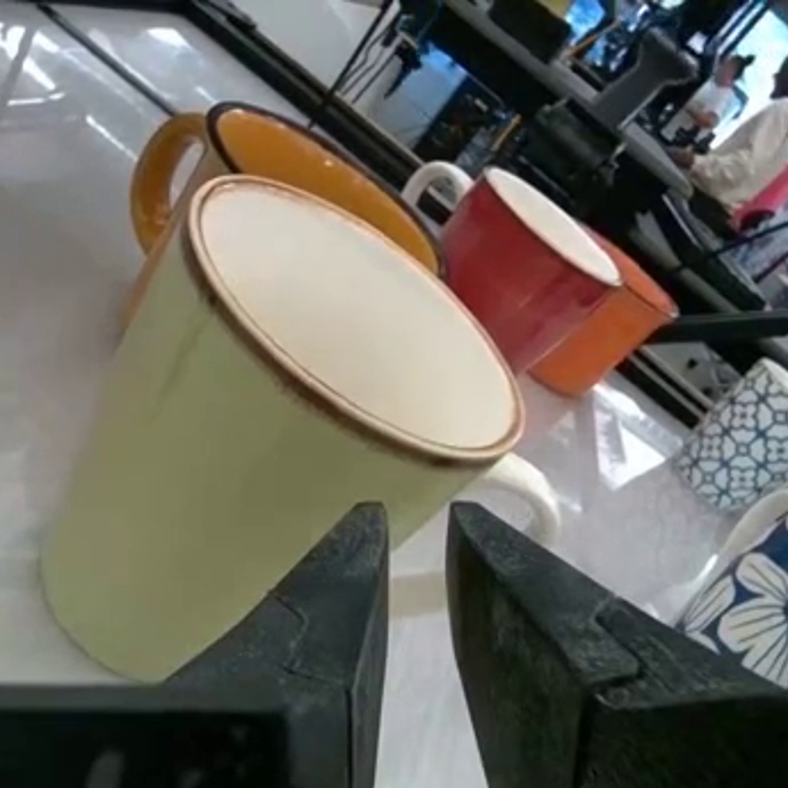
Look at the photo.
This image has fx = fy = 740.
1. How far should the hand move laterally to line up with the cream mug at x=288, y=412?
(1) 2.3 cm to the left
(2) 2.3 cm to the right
1
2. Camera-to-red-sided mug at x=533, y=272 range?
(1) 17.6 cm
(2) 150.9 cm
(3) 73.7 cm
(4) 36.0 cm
4
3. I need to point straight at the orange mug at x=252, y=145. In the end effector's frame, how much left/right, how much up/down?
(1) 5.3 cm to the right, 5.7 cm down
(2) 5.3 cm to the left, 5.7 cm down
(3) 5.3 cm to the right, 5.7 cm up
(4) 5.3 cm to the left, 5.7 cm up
4
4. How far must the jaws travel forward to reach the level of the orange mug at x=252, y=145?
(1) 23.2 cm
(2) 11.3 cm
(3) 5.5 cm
1
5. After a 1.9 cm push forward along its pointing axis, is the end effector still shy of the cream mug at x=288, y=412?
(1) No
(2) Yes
2
